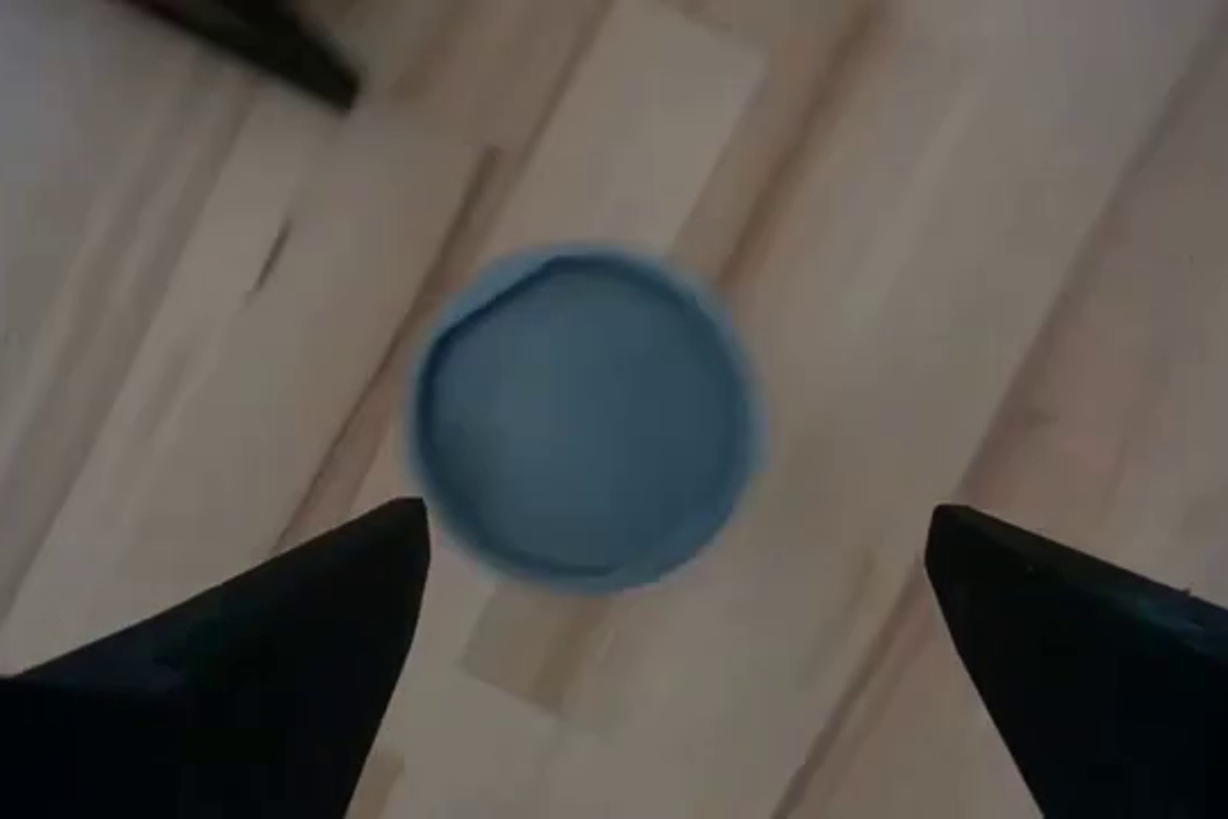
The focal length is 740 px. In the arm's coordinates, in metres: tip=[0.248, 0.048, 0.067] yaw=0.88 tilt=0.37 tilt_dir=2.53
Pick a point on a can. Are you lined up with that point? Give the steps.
Can: pixel (585, 415)
Where the gripper would land: (688, 524)
Gap right in the image ~ -0.019 m
Gap up in the image ~ 0.020 m
Image right, in the arm's axes = (cos(yaw), sin(yaw)) = (cos(0.88), sin(0.88)) = (0.637, 0.771)
Image up, in the arm's axes = (-sin(yaw), cos(yaw)) = (-0.771, 0.637)
Move = gap right * image right + gap up * image up = -0.019 * (0.637, 0.771) + 0.020 * (-0.771, 0.637) = (-0.028, -0.002) m
Goal = tip + move = (0.248, 0.048) + (-0.028, -0.002) = (0.220, 0.046) m
Distance to move = sqrt((-0.028)**2 + (-0.002)**2) = 0.028 m
Lined up (within 0.02 m)? 0.028 >= 0.02, so no
